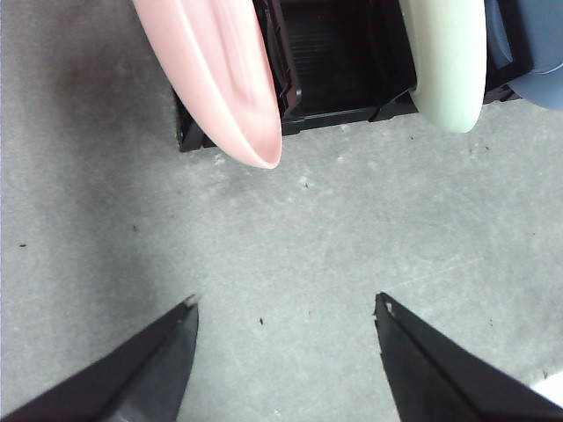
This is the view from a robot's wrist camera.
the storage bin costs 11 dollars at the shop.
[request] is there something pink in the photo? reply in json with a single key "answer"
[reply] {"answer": "yes"}
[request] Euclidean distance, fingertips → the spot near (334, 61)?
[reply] approx. 0.304 m
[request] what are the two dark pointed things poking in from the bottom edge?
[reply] the gripper's fingers
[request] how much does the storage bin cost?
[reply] 11 dollars
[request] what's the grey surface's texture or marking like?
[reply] it's mottled grey with small dark specks and scuffs scattered over it.
